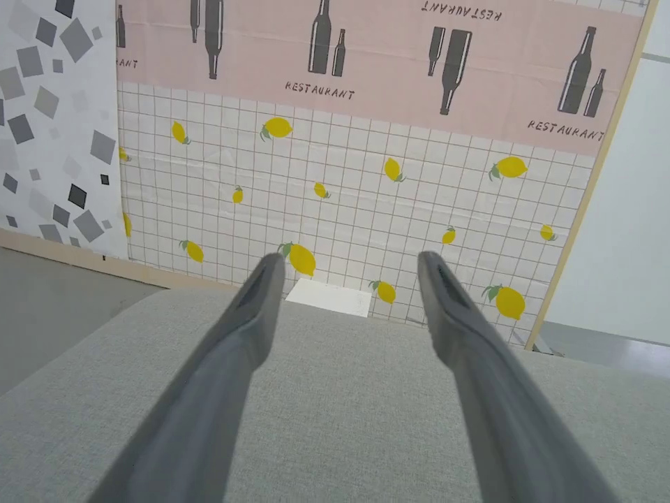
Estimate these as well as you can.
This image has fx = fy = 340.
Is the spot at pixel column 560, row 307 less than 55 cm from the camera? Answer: No.
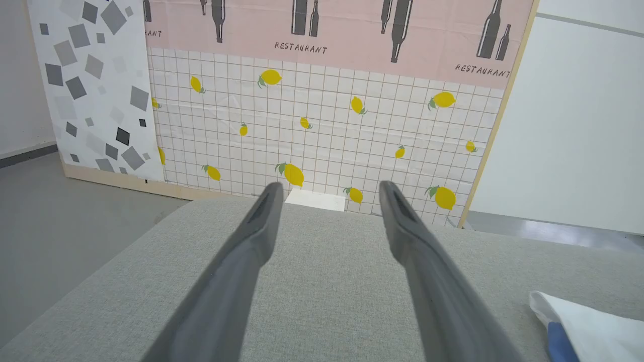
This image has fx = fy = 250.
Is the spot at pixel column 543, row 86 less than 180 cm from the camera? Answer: Yes.
